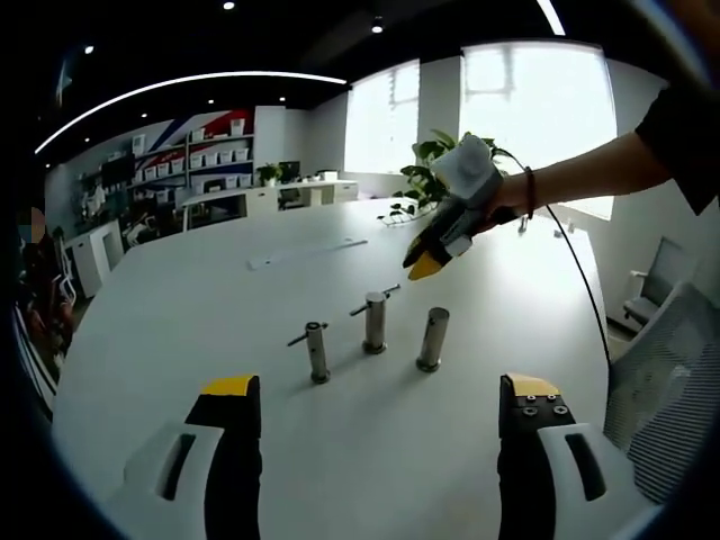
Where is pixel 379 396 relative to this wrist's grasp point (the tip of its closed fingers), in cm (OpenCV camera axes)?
(0.0, 5.0, 7.7)

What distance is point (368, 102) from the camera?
11.282 feet

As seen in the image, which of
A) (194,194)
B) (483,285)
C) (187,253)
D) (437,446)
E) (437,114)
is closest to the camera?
(437,446)

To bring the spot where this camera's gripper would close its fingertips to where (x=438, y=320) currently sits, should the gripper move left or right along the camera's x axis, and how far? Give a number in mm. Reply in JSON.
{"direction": "right", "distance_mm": 50}

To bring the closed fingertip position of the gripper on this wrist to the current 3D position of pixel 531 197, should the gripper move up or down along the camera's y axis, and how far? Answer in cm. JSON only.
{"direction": "up", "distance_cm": 15.2}

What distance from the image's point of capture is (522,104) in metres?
1.654

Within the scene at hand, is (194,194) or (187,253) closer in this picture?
(187,253)

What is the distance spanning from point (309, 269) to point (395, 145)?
11.459 ft

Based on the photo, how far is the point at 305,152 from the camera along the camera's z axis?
510.4 centimetres

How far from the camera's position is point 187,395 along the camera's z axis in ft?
0.509

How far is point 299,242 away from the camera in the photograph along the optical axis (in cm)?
58.5

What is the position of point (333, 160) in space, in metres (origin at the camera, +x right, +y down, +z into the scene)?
(-0.872, -2.381, 4.514)

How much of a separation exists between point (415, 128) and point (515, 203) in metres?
3.359

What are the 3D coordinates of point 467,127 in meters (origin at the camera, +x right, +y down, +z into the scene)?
(1.076, -1.719, 2.256)

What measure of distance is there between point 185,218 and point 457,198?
303.7cm

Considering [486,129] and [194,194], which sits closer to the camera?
[486,129]

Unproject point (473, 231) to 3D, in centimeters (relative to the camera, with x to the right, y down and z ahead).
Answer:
(12.0, -5.3, 27.2)

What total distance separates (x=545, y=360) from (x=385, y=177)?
3773mm

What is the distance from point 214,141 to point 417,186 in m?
5.000

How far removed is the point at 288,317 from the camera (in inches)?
11.53

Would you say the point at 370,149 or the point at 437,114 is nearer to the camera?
the point at 437,114

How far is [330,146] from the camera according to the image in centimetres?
448.8

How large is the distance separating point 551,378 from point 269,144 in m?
5.789

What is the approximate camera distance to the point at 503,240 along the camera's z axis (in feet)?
2.344

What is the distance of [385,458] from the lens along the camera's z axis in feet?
0.449

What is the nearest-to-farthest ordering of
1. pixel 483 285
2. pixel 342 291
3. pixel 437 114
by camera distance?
1. pixel 342 291
2. pixel 483 285
3. pixel 437 114

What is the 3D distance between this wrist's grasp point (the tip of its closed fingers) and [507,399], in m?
0.064
